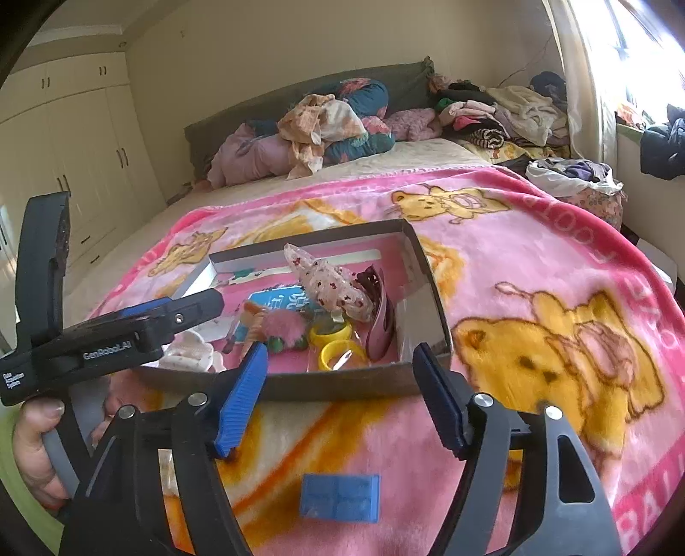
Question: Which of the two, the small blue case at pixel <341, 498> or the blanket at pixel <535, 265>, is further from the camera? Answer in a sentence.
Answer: Between the small blue case at pixel <341, 498> and the blanket at pixel <535, 265>, the more distant from the lens is the blanket.

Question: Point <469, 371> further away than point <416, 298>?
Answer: no

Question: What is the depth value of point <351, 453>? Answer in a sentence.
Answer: The camera sees point <351, 453> at a depth of 6 inches.

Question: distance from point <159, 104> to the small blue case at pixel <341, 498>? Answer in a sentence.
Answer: The estimated distance from the small blue case at pixel <341, 498> to point <159, 104> is 125 inches.

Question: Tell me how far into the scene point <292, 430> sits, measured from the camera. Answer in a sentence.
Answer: The depth of point <292, 430> is 6 inches.

